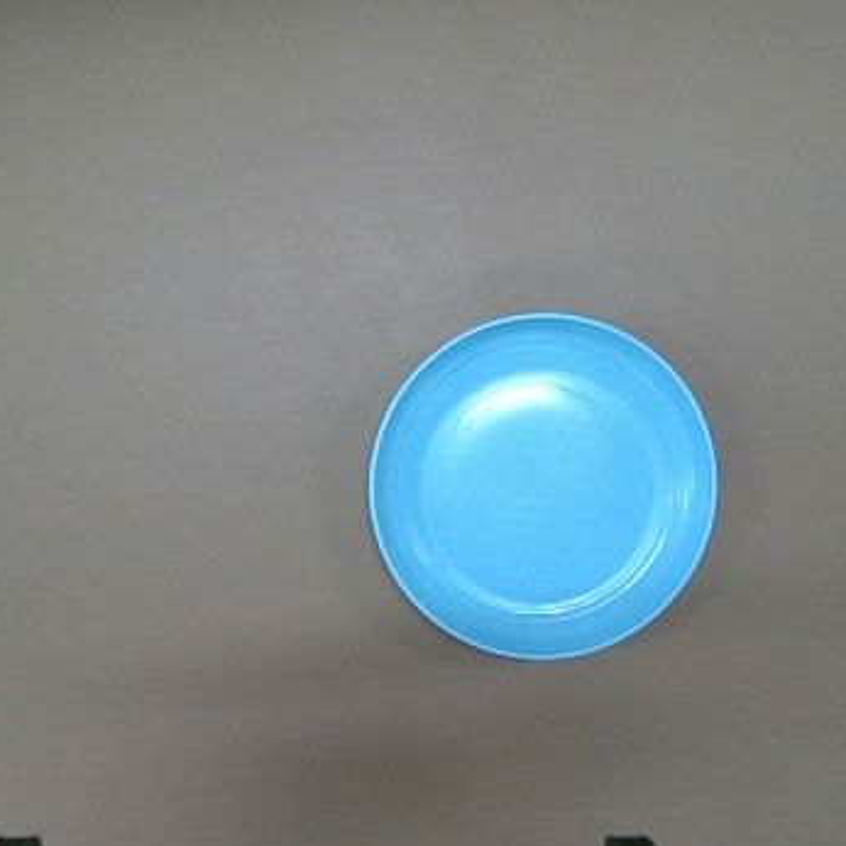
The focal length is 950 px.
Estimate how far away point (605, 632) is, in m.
0.549
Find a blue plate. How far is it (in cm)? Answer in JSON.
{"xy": [544, 458], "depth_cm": 55.4}
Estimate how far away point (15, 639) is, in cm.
57.3
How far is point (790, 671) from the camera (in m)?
0.568
